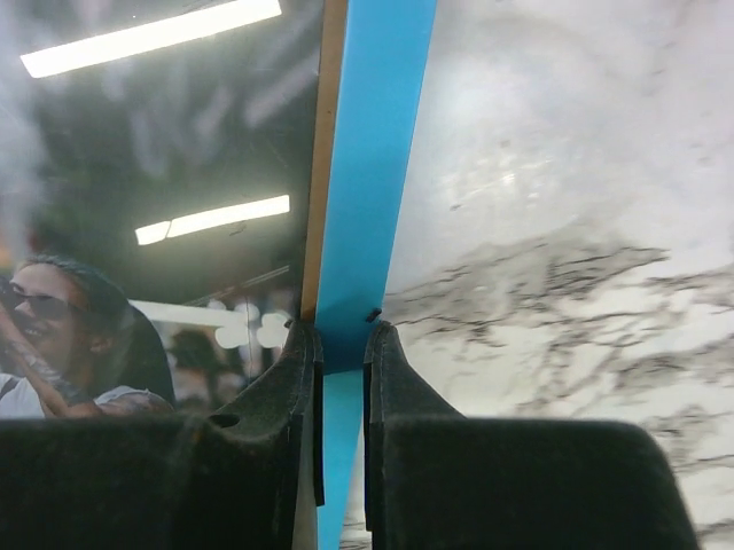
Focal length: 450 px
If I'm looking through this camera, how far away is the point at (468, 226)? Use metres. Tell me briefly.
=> About 0.145 m.
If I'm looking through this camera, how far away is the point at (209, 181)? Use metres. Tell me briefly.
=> About 0.128 m.
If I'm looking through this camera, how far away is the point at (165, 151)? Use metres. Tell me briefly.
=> About 0.124 m.
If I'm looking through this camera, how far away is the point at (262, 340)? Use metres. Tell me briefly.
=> About 0.155 m.
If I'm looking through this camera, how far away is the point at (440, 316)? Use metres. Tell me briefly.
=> About 0.162 m.
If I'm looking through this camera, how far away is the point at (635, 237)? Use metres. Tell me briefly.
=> About 0.148 m.
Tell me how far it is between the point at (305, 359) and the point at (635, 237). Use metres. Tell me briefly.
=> About 0.115 m, straight-line.
